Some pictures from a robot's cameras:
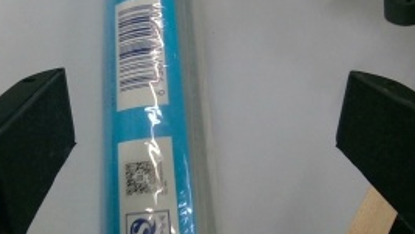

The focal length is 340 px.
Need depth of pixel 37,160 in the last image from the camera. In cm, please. 8.1 cm
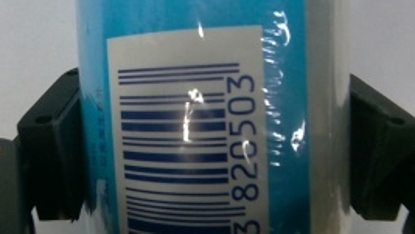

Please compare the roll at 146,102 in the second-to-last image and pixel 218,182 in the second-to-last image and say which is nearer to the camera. the roll at 146,102 in the second-to-last image
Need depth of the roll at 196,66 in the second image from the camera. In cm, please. 6.5 cm
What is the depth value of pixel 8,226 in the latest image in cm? 5.4 cm
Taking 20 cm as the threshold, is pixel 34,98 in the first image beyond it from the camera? no
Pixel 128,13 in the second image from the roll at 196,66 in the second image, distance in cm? 1.8 cm
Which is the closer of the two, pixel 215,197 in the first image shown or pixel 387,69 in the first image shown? pixel 215,197 in the first image shown
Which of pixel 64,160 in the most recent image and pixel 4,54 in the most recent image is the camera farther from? pixel 4,54 in the most recent image
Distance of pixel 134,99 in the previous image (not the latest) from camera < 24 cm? yes
